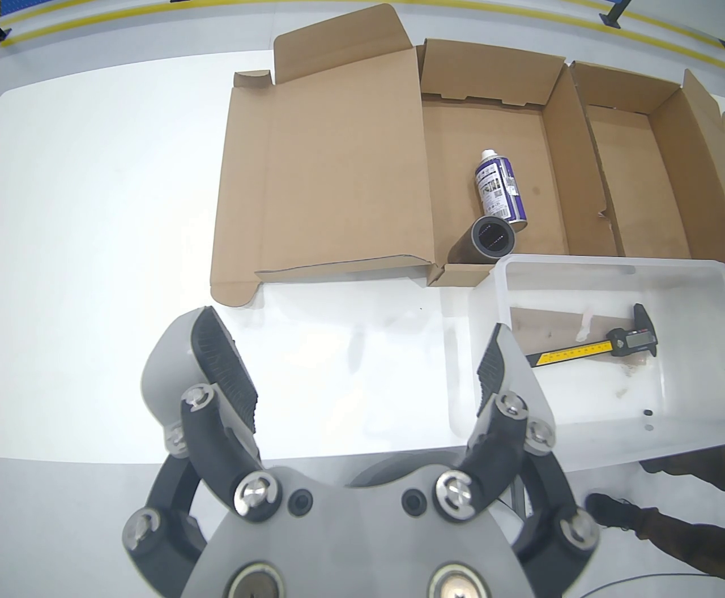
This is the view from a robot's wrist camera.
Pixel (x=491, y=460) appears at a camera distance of 7 cm.
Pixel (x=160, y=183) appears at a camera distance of 36 cm.
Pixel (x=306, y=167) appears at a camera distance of 34 cm.
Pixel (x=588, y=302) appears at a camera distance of 35 cm.
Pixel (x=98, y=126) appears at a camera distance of 38 cm.
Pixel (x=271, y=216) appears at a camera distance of 34 cm.
